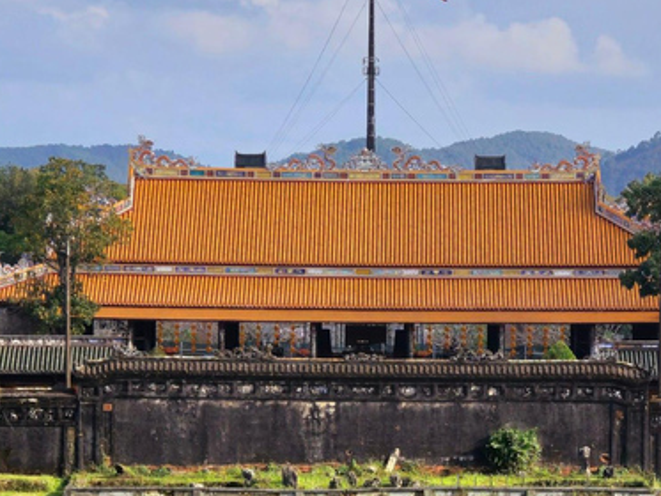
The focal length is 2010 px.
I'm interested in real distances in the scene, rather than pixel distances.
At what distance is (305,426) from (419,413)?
373 centimetres

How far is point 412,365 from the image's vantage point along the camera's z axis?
65.5m

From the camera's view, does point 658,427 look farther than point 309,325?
No

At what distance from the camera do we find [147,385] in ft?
215

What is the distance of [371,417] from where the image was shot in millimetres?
65556

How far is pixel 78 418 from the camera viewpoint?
65.2 m

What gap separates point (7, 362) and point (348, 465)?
58.8 ft

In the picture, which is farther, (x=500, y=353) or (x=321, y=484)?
(x=500, y=353)

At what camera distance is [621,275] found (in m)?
77.3

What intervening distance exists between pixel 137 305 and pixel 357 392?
54.9 ft

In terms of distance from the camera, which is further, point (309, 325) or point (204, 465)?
point (309, 325)

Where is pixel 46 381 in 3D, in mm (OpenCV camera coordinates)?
(-10811, 5098, 76205)

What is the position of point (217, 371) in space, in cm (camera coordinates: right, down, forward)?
(-371, 403, 6553)

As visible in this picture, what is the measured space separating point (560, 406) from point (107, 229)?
21.8 m

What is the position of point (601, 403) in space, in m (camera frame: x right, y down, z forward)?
(8.82, 5.04, 65.25)

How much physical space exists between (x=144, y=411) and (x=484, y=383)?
1118 centimetres

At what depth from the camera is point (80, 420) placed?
214 ft

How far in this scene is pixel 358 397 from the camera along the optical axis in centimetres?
6564

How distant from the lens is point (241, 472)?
62.0m

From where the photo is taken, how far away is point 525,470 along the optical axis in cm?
6388

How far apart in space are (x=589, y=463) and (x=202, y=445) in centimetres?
1258
